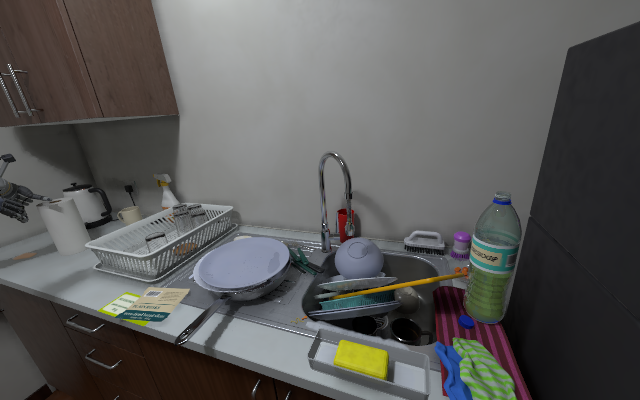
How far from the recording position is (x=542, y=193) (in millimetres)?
609

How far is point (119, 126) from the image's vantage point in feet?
4.240

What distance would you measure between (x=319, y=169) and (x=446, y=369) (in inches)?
24.22

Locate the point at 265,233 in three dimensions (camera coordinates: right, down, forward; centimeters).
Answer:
(-25.0, 15.3, 112.9)

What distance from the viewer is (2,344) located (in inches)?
47.68

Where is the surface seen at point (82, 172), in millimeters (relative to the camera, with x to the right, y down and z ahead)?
(-1416, -164, 1469)

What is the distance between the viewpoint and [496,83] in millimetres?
706

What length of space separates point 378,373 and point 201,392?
23.57 inches

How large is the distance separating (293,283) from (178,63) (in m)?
1.020

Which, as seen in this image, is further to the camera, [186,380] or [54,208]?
[54,208]

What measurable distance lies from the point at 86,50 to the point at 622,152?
1.361m

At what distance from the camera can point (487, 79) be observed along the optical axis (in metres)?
0.709

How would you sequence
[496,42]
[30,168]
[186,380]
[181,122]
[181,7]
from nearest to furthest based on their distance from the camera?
[496,42] < [186,380] < [181,7] < [181,122] < [30,168]

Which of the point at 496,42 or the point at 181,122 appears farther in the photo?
the point at 181,122

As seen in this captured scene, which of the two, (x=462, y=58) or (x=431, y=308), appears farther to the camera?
(x=431, y=308)

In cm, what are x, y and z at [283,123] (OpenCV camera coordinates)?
(-14.4, -30.1, 97.1)

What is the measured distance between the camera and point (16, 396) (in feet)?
4.148

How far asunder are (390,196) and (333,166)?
0.803ft

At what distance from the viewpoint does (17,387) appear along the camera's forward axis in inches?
49.84

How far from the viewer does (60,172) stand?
1.377 meters

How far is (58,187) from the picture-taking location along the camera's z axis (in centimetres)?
137.3

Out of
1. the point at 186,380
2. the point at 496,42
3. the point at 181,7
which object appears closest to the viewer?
the point at 496,42

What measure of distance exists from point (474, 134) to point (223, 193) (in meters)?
1.061
